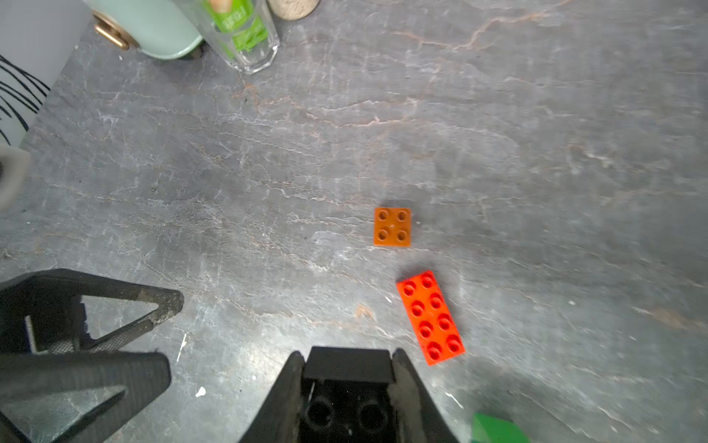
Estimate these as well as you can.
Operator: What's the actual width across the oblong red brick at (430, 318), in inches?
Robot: 1.2 in or so.
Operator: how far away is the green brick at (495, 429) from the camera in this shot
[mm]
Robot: The green brick at (495, 429) sits about 187 mm away.
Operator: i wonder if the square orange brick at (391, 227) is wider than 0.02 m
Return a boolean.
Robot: True
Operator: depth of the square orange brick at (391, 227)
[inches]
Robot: 8.5 in from the camera.
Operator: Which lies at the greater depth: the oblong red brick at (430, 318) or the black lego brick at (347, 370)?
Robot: I think the oblong red brick.
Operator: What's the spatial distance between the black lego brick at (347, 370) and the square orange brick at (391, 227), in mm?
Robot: 143 mm
